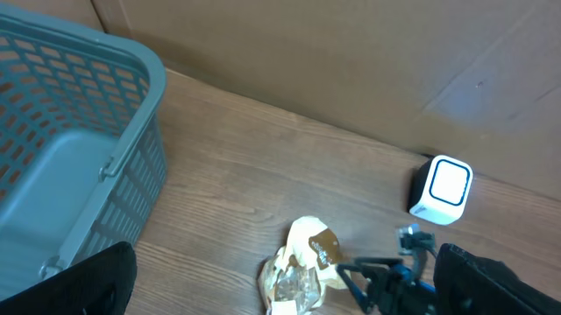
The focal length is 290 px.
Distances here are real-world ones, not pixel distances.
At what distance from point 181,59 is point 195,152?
24.2cm

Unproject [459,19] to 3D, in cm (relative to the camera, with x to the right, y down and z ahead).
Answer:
(25.9, -20.3, 41.0)

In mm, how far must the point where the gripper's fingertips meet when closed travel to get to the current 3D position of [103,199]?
272

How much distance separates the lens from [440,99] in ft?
1.780

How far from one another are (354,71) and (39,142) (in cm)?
61.7

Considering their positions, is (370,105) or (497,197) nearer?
(370,105)

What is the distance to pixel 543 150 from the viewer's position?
0.569 m

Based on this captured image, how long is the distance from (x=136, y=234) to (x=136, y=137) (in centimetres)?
23.0

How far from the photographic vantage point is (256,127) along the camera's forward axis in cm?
65.9

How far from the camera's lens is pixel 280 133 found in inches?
26.03

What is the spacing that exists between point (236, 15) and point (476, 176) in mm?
659

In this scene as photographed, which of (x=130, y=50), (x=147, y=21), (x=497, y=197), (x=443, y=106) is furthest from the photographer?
(x=497, y=197)

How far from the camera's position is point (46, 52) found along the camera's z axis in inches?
16.17

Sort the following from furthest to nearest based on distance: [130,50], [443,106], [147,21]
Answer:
[147,21] > [443,106] > [130,50]

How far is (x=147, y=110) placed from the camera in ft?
1.051

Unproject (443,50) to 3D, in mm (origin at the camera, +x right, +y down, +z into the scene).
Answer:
(261, -176, 458)

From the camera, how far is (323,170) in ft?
2.087

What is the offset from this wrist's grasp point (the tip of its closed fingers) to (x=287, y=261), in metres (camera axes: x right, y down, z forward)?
(0.010, 0.146, 0.402)

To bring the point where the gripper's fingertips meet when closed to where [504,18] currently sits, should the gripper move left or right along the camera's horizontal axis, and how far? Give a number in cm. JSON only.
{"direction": "right", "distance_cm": 31.0}

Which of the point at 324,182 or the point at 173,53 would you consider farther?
the point at 173,53

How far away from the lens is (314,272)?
19.54 inches

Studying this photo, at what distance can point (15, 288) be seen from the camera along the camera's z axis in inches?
18.00

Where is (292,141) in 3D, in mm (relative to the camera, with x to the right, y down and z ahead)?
(23, -40, 658)

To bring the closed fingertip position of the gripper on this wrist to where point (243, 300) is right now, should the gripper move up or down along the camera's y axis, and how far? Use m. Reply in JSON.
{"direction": "down", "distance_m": 0.218}

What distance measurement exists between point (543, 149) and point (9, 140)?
3.249 feet

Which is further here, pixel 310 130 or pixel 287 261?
pixel 310 130

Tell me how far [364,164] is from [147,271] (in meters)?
0.613
